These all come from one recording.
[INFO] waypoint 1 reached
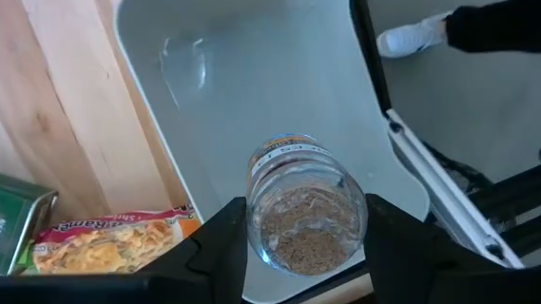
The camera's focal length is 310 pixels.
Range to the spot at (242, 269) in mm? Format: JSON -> {"estimate_mm": 92}
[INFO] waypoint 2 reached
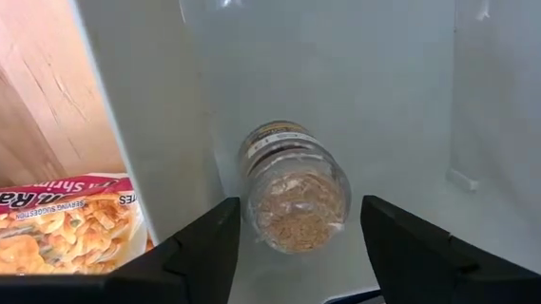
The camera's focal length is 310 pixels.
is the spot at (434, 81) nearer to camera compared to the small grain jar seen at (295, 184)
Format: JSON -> {"estimate": false}
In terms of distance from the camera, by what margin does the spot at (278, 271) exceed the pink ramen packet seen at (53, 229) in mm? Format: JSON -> {"estimate_mm": 67}
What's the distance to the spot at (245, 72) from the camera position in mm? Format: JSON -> {"estimate_mm": 143}
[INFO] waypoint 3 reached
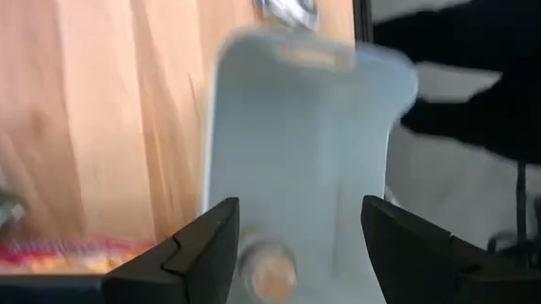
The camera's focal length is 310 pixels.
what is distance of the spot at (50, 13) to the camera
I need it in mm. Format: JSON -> {"estimate_mm": 199}
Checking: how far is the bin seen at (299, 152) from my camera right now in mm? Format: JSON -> {"estimate_mm": 264}
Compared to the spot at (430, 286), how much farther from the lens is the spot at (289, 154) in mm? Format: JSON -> {"estimate_mm": 193}
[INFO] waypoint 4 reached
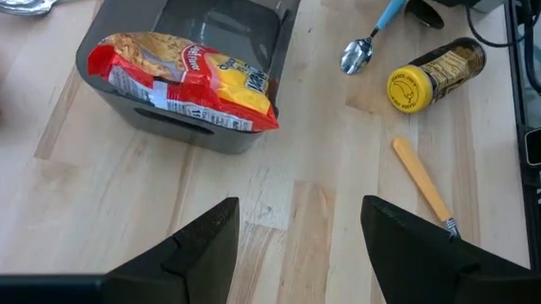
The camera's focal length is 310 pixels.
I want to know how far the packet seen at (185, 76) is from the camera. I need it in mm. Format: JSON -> {"estimate_mm": 184}
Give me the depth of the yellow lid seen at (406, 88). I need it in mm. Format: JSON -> {"estimate_mm": 317}
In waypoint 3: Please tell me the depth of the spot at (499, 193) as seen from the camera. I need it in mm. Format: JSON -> {"estimate_mm": 1594}
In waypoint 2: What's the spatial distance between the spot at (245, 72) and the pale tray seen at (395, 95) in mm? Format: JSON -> {"estimate_mm": 73}
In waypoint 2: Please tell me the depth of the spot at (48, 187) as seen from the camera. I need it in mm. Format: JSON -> {"estimate_mm": 131}
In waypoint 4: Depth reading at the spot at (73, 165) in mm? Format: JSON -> {"estimate_mm": 254}
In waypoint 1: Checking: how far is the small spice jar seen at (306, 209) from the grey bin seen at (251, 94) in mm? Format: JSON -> {"estimate_mm": 174}
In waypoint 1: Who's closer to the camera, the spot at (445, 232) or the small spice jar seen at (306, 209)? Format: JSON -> {"estimate": "small spice jar seen at (306, 209)"}
